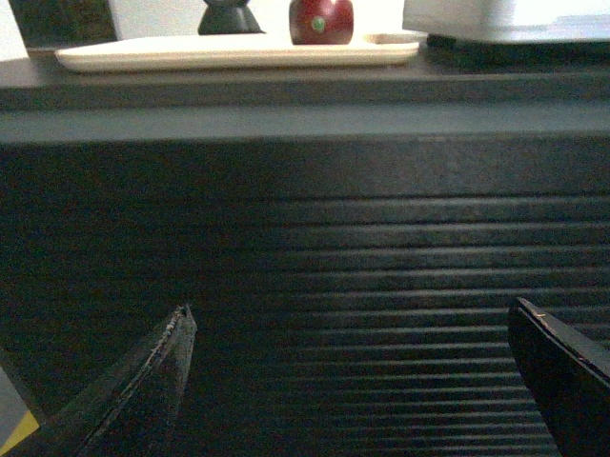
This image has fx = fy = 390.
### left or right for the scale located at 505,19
right

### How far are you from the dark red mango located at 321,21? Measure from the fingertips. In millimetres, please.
375 mm

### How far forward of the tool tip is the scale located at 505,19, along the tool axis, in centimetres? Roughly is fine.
22 cm

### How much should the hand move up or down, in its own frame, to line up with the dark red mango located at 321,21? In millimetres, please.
up 62 mm

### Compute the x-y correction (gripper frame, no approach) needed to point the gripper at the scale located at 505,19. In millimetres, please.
right 124 mm; up 66 mm

